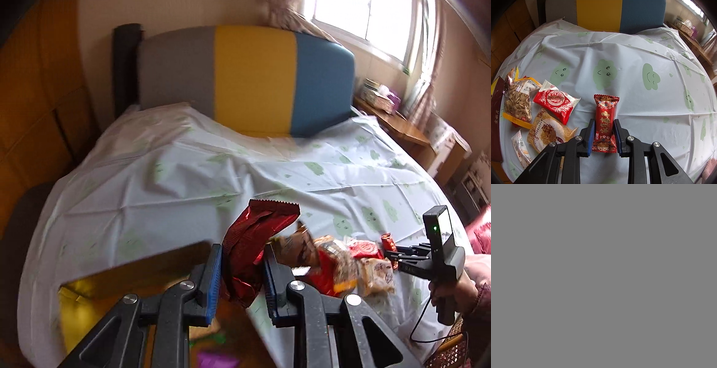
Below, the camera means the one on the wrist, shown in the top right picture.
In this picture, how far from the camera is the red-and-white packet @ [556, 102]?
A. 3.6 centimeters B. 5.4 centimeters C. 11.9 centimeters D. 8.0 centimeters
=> C. 11.9 centimeters
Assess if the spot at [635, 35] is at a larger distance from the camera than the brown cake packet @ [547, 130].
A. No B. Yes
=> B. Yes
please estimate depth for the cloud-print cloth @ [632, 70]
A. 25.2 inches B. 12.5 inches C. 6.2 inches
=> C. 6.2 inches
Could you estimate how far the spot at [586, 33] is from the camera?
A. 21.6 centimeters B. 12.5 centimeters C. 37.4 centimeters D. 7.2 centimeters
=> A. 21.6 centimeters
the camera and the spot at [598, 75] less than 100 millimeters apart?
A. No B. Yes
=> A. No
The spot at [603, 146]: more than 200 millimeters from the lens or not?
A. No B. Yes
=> A. No
